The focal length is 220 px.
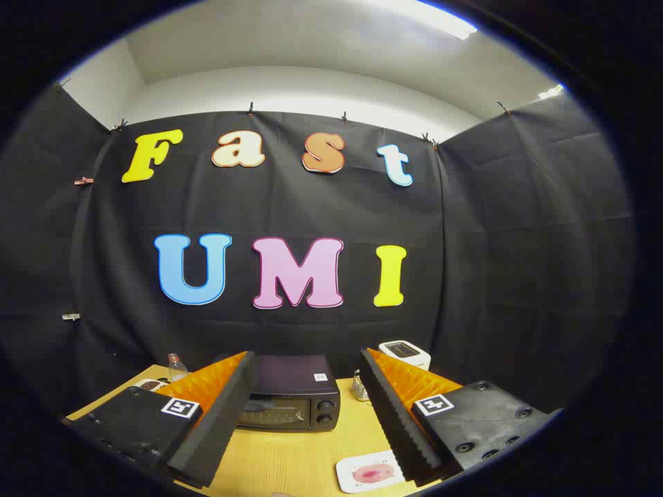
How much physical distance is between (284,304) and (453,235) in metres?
0.85

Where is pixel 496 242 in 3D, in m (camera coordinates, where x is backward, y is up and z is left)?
(-0.783, 0.033, -0.736)

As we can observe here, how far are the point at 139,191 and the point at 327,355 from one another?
1125 mm

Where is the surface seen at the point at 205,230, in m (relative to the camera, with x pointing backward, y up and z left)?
(-0.721, 0.077, 0.459)

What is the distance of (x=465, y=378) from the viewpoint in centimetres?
75.2

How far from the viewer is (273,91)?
84.7cm

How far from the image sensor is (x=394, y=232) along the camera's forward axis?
0.92 metres

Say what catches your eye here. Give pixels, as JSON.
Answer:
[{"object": "plate", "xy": [349, 476]}, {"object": "table", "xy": [291, 455]}]

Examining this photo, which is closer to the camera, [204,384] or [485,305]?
[204,384]

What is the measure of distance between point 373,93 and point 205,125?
971 mm

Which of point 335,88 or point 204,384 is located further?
point 335,88

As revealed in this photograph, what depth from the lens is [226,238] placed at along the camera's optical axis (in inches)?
29.29

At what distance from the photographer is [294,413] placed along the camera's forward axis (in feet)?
1.13

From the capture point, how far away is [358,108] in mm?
955

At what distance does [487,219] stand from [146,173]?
1.50m

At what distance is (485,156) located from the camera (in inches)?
31.30

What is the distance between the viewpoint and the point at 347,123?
90.2 cm

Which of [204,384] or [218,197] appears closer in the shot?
[204,384]
